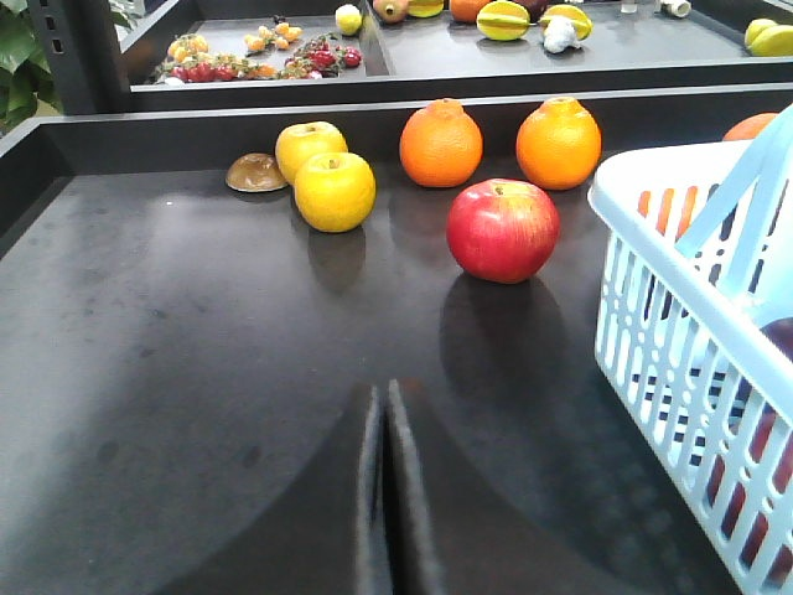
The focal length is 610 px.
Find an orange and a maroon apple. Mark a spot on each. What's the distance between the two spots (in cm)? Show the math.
Orange: at (558, 145), depth ≈ 64.4 cm
Maroon apple: at (502, 223), depth ≈ 48.8 cm
Offset across the image ≈ 13.0 cm
Depth offset = 64.4 - 48.8 = 15.6 cm
Distance = √(offset across the image² + depth offset²) = √(13.0² + 15.6²) = 20.3 cm
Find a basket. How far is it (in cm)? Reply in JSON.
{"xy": [648, 195], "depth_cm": 39.7}
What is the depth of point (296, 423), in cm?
40.9
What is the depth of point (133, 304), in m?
0.531
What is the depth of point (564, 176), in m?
0.661
